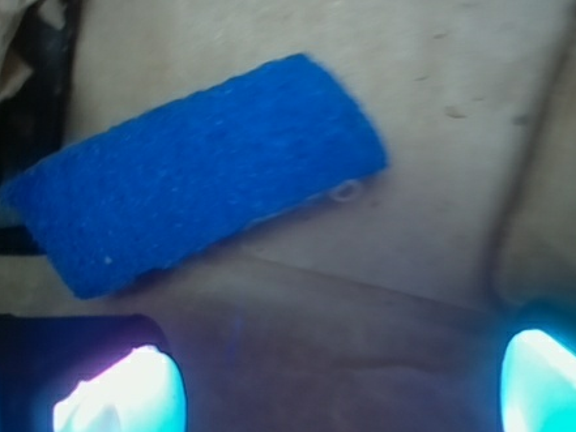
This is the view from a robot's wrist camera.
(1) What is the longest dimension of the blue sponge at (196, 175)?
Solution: 6.6 cm
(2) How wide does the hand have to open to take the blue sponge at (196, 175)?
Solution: 2.7 cm
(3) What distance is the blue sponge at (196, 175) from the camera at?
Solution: 7.6 cm
